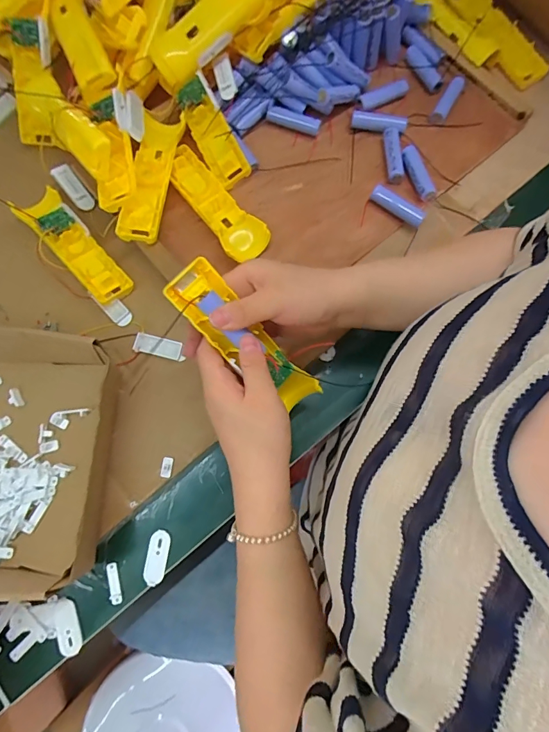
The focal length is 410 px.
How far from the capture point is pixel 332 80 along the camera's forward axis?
1.634ft

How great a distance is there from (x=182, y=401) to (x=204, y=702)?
848 millimetres

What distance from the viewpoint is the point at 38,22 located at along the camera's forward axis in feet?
1.481

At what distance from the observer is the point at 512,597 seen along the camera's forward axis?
6.29 inches

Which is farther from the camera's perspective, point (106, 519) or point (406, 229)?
point (406, 229)

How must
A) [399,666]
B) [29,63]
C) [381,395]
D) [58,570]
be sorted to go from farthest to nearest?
1. [29,63]
2. [58,570]
3. [381,395]
4. [399,666]

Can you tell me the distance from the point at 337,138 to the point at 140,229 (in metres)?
0.263

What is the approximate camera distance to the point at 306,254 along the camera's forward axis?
469 millimetres

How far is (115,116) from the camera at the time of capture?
0.434 m

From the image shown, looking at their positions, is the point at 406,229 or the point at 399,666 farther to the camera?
the point at 406,229

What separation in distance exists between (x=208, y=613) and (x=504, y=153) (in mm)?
674

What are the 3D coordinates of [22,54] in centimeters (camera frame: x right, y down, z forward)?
(-28.5, -35.3, 46.5)

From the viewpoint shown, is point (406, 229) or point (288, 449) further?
point (406, 229)

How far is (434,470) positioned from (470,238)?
0.889ft

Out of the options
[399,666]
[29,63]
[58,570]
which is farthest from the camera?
[29,63]

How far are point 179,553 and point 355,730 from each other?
0.827 feet

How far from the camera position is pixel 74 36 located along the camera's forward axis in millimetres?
451

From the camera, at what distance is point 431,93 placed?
0.517 m

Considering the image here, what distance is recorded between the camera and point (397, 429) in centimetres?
26.0

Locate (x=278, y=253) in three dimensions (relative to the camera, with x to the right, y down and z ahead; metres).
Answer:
(0.004, -0.128, 0.466)

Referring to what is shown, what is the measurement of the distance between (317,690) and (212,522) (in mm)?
195

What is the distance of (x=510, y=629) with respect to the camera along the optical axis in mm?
157

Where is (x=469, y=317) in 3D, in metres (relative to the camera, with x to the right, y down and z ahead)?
(0.123, -0.031, 0.260)
